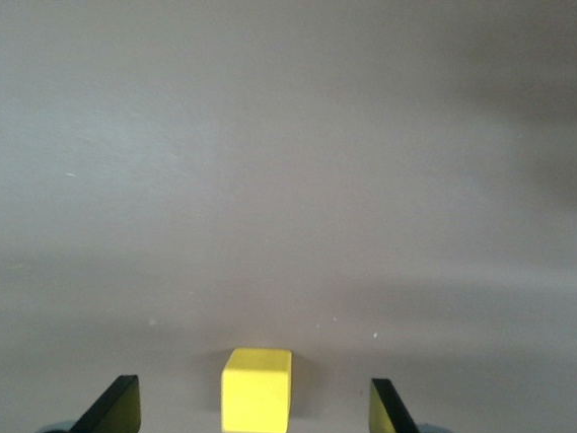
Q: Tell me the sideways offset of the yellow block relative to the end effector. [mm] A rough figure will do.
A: Left: 8 millimeters.
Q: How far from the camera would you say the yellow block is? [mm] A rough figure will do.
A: 289 millimeters.
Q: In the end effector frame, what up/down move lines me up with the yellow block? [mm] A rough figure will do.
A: Down: 63 millimeters.
